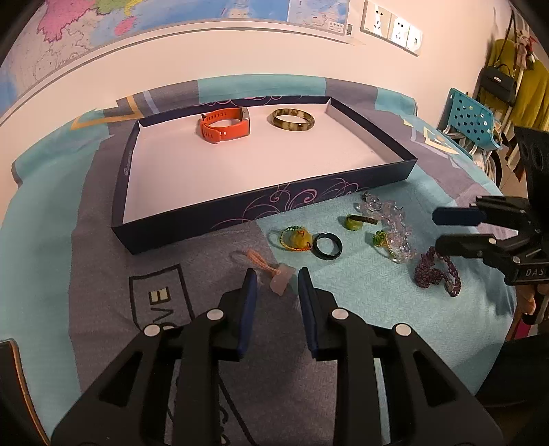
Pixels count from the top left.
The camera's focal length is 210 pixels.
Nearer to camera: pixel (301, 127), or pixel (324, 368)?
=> pixel (324, 368)
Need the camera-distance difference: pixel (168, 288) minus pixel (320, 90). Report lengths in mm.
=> -250
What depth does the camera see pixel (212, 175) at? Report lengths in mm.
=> 185
